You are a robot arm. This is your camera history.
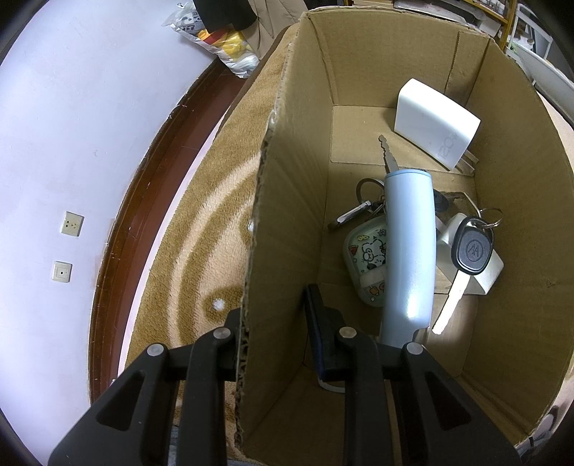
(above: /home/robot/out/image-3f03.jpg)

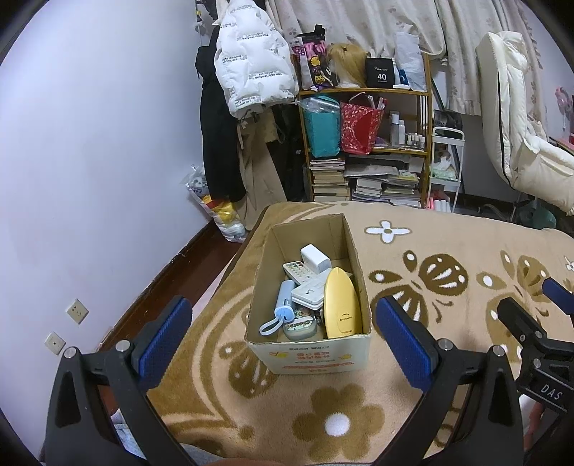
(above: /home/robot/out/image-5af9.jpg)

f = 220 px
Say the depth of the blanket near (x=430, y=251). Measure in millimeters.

411 millimetres.

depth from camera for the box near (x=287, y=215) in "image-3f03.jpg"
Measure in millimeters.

94 millimetres.

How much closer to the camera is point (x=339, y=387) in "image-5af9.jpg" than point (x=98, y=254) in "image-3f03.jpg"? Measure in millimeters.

464 millimetres.

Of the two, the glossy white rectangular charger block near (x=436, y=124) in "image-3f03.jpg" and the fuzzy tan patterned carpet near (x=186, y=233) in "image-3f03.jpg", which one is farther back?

The fuzzy tan patterned carpet.

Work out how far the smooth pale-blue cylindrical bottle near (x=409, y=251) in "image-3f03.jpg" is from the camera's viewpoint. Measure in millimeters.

97 millimetres.

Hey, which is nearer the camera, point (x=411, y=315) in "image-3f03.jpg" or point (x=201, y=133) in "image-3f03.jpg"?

Point (x=411, y=315) in "image-3f03.jpg".

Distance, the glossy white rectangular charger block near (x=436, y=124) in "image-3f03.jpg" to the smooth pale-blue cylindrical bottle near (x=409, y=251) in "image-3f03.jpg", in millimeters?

103 millimetres.

